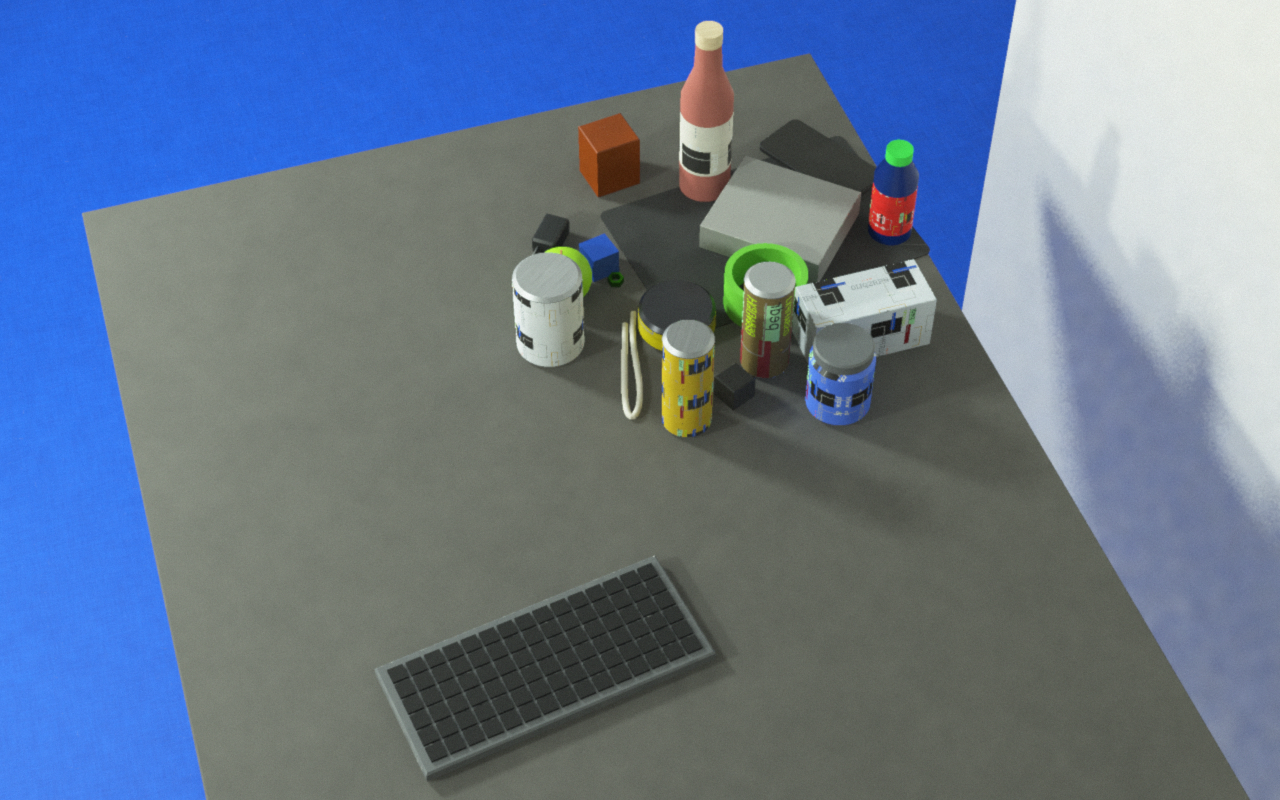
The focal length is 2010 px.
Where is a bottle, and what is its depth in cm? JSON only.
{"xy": [894, 195], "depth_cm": 224.6}
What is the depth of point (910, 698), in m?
1.92
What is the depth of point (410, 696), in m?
1.90
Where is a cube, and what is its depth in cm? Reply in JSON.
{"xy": [734, 386], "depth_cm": 213.0}
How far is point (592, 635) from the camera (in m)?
1.94
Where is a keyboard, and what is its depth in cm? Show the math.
Location: (542, 666)
Opposite edges: (400, 725), (685, 604)
Size in pixels = sqrt((685 - 400)^2 + (725 - 604)^2) = 310 px
True size ≈ 30.0 cm
Distance from the camera = focal length * true size / size in pixels = 2010 * 30.0 / 310 = 194.5 cm
